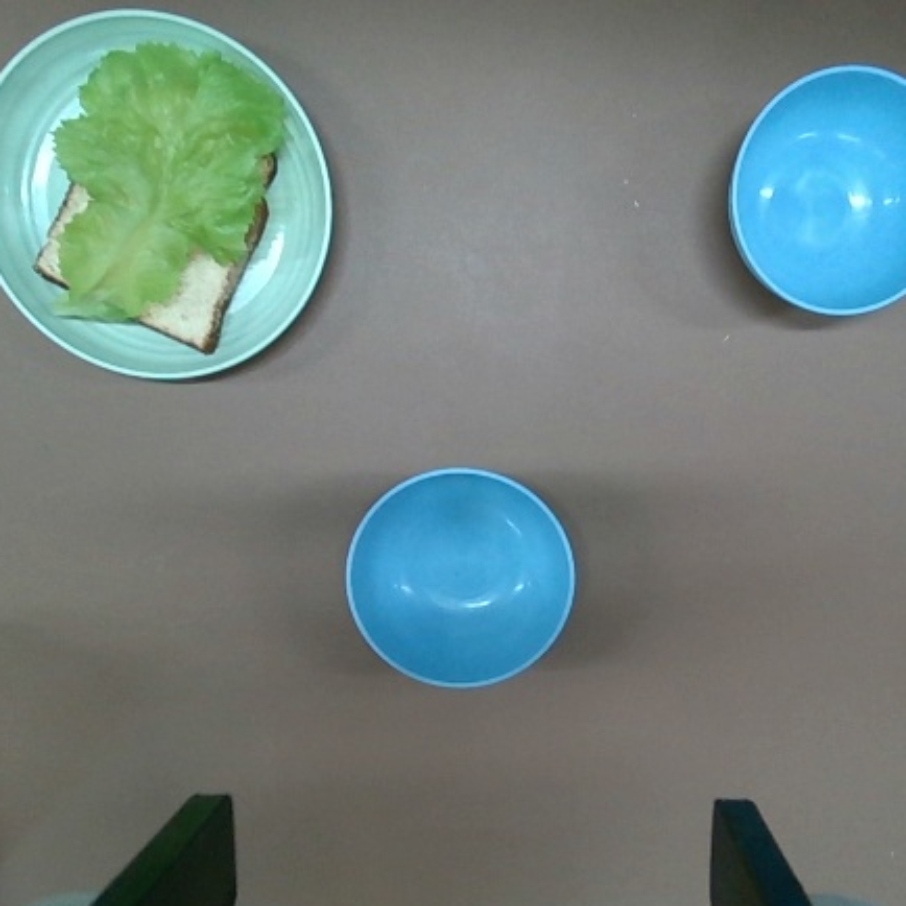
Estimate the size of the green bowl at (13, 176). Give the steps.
Real size ≈ 20.5 cm
Edges: (14, 58), (285, 330)
Size in the image = √((285 - 14)² + (330 - 58)²) = 384 px
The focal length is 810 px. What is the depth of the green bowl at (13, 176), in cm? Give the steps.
Distance from the camera = focal length × real size / size in the image = 810 × 20.5 / 384 = 43.2 cm
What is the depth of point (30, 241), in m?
0.464
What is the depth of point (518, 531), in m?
0.505
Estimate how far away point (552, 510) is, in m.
0.525
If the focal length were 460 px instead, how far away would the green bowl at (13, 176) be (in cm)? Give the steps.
Distance from the camera = focal length × real size / size in the image = 460 × 20.5 / 384 = 24.6 cm
